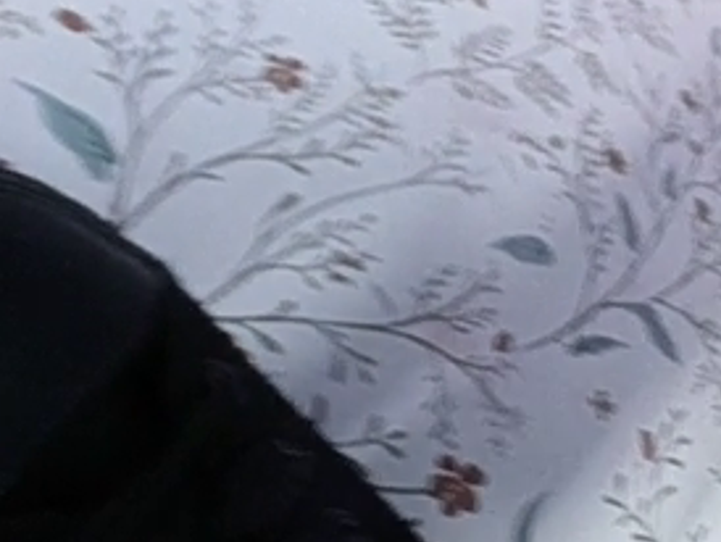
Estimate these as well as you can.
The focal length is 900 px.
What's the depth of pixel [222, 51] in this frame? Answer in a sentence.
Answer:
Pixel [222, 51] has a depth from the camera of 23.7 centimetres.
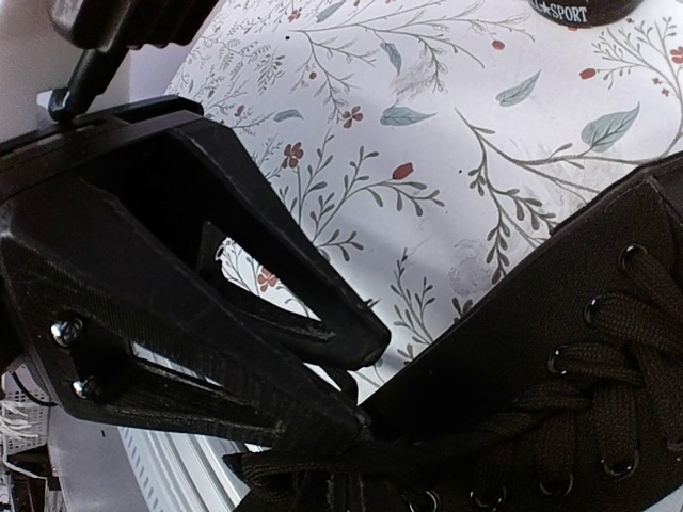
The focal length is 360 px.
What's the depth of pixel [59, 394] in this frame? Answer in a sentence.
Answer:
Pixel [59, 394] has a depth from the camera of 7.1 centimetres.
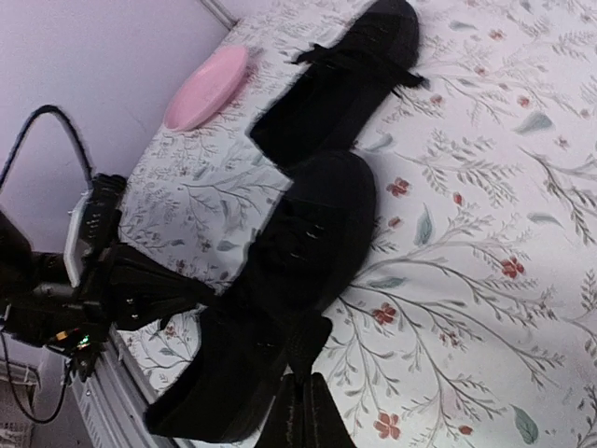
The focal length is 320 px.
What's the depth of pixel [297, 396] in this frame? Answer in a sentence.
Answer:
Pixel [297, 396] has a depth from the camera of 8.2 centimetres.
